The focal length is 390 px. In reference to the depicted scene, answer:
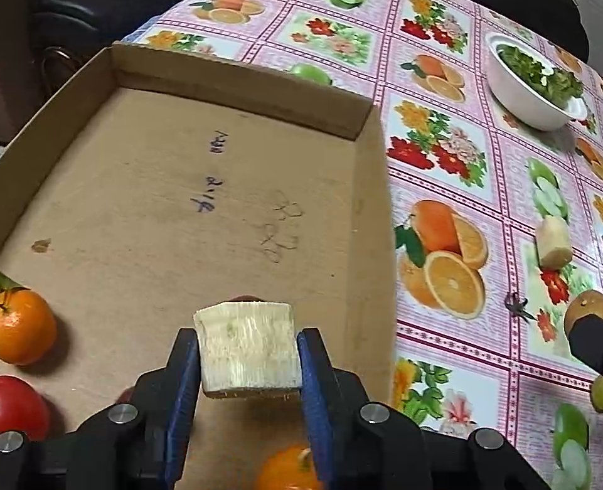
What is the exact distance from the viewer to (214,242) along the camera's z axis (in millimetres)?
201

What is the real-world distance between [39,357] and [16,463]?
3.93 inches

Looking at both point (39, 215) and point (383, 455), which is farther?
point (39, 215)

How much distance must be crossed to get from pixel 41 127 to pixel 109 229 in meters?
0.08

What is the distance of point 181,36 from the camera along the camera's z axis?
0.33 m

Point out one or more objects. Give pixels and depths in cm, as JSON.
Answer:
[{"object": "pale cut fruit chunk", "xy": [248, 351], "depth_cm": 10.5}, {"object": "tablecloth", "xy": [468, 181], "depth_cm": 29.3}, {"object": "cardboard tray", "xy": [154, 181], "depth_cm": 21.6}]

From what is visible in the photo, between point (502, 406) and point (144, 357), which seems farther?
point (502, 406)

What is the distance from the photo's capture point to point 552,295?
246mm

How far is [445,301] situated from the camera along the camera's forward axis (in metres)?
0.22

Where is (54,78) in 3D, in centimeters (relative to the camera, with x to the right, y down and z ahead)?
(-84.4, -58.9, 106.0)

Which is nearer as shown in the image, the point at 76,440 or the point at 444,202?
the point at 76,440

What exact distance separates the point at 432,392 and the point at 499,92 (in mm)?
344

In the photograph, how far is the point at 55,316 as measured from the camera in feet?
0.51

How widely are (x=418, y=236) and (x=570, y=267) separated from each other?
15.4cm

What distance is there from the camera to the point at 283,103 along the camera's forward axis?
266mm

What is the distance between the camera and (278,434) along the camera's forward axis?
154 mm

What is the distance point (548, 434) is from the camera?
18.2 centimetres

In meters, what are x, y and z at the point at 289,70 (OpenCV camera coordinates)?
(-0.007, -0.155, 0.322)
